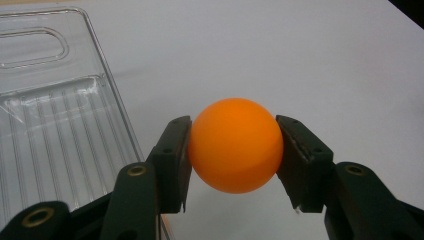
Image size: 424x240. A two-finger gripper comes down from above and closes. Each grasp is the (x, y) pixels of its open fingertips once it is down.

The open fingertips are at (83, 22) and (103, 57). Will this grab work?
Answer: Yes

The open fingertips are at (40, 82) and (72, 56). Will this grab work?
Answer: No

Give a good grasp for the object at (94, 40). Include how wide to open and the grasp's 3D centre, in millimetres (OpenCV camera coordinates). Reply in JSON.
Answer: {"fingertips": [[78, 38], [107, 35]], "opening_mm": 27, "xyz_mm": [-121, -84, 219]}

